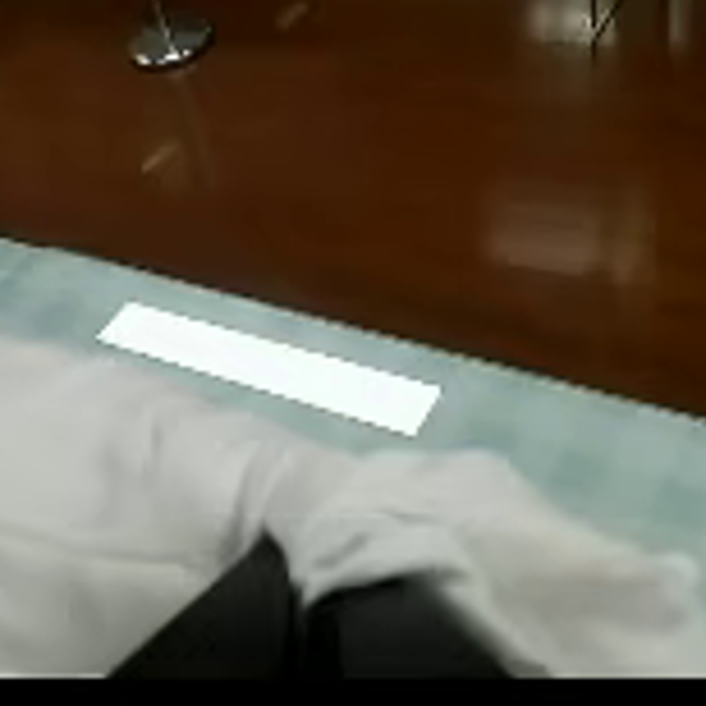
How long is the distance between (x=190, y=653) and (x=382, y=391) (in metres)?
0.739

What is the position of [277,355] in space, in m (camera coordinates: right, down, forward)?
(-0.067, 0.002, 0.928)

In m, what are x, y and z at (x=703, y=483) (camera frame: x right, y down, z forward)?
(0.248, 0.093, 0.762)

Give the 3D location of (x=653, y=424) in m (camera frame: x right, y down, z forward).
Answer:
(0.225, 0.053, 0.804)

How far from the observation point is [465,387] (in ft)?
2.826

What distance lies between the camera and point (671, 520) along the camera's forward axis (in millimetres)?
747

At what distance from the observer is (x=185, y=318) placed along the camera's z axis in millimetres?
984

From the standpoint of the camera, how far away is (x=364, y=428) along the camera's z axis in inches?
33.56

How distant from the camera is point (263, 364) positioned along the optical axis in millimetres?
923

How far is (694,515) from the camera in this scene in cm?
74.5

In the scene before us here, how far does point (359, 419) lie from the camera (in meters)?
0.862

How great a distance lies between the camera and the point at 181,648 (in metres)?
0.138

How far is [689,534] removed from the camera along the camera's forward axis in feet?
2.418
